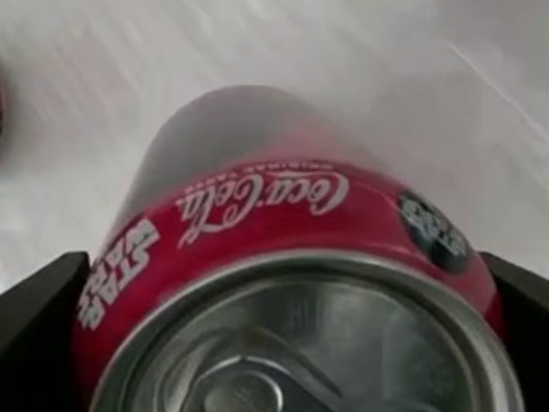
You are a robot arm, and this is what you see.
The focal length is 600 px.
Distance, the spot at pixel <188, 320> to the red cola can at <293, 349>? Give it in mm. About 13 mm.
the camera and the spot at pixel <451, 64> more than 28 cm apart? Nope.
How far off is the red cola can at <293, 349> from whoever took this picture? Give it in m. About 0.073 m.
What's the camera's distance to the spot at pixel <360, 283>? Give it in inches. About 2.8 in.
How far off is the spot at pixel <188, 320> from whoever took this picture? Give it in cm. About 7.1 cm.
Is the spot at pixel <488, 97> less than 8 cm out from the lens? Nope.
